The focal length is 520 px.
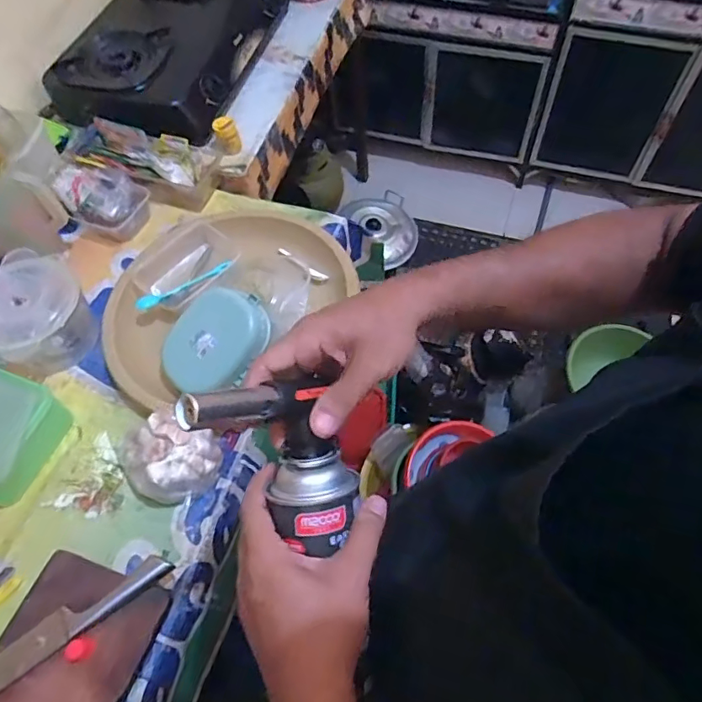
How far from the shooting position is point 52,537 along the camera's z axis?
2.439 feet

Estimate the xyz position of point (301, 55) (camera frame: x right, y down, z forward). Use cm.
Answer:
(-11.9, -72.8, 126.2)

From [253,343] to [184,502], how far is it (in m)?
0.247

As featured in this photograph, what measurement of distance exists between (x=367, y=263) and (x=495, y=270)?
775 mm

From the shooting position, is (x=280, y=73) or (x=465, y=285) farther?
(x=280, y=73)

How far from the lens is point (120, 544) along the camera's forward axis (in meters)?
0.744

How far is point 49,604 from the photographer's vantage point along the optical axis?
671 millimetres

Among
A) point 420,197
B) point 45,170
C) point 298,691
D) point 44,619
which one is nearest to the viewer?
point 298,691

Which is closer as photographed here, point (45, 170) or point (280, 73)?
point (45, 170)

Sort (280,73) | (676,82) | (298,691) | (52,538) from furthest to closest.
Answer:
(676,82)
(280,73)
(52,538)
(298,691)

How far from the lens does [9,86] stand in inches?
42.25

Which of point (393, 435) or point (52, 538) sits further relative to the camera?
point (393, 435)

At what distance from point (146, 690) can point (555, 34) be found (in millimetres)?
1755

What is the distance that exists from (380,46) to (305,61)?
1.688 feet

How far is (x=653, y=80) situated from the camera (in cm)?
142.9

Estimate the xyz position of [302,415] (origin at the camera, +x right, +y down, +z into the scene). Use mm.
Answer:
(-32, 44, 355)

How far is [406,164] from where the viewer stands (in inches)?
78.02

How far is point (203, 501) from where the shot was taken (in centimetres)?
76.0

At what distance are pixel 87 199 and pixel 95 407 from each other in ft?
1.302

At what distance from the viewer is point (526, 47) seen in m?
1.498

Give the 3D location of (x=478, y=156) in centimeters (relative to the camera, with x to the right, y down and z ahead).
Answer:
(47.3, -72.1, 186.7)

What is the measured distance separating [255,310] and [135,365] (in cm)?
21.5

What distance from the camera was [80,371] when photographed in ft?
2.917
